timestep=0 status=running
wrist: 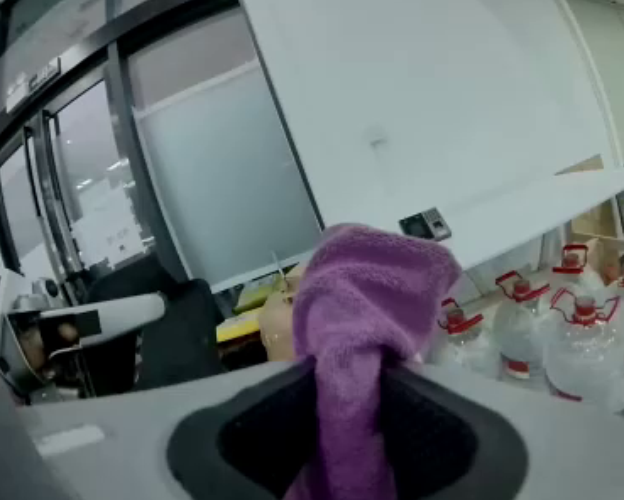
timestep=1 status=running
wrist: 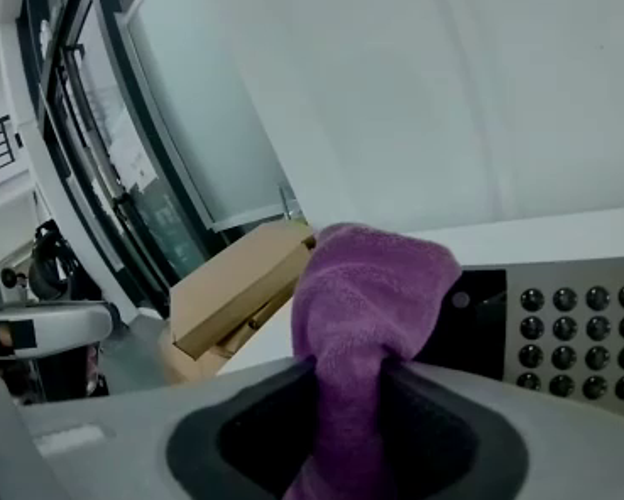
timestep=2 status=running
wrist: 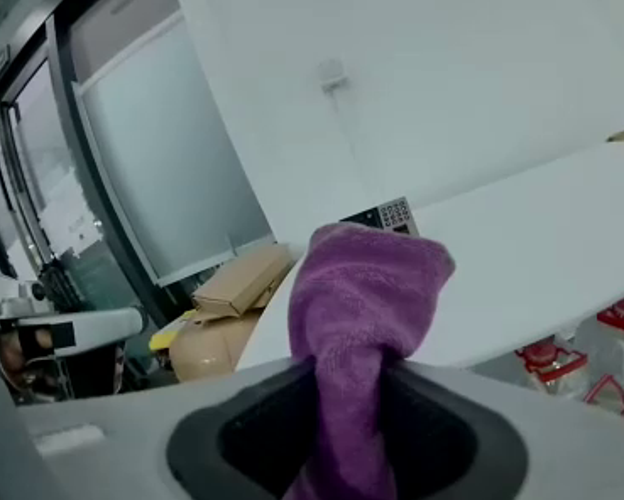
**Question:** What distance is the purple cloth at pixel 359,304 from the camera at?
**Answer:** 10.0 cm

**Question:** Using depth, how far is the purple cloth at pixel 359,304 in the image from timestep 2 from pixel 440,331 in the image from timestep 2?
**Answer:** 24.2 cm

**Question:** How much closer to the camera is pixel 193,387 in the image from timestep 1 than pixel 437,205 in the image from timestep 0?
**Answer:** 110.6 cm

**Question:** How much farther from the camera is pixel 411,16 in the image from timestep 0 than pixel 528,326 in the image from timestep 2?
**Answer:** 80.8 cm

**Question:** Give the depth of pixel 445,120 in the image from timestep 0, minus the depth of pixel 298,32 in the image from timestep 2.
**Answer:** 45.0 cm

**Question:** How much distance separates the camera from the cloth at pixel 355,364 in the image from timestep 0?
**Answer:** 9.2 cm

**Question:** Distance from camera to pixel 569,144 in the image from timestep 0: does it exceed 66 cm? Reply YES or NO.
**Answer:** YES

